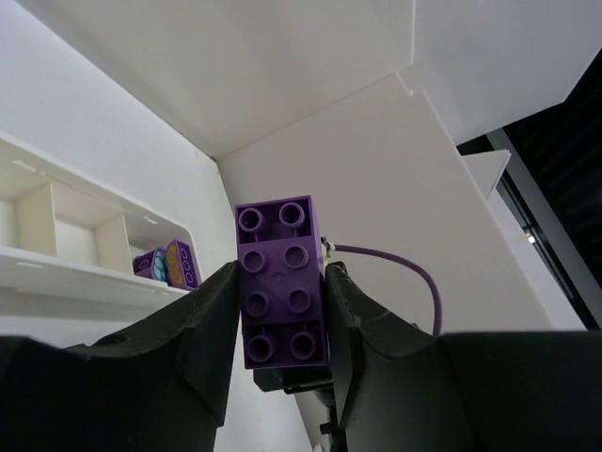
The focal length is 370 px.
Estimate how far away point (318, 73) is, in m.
0.807
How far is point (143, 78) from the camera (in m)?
0.652
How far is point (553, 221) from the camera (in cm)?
365.5
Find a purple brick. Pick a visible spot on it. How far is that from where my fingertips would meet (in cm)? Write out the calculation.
Where the fingertips would meet: at (288, 271), depth ≈ 14.9 cm
Purple brick: at (277, 231), depth ≈ 15.0 cm
Forward = object depth - fingertip depth = 15.0 - 14.9 = 0.1 cm
Right of the fingertips ≈ -0.5 cm
Down from the fingertips ≈ -1.6 cm
Total distance = sqrt(forward^2 + right^2 + down^2) = sqrt(0.1^2 + (-0.5)^2 + (-1.6)^2) = 1.7 cm
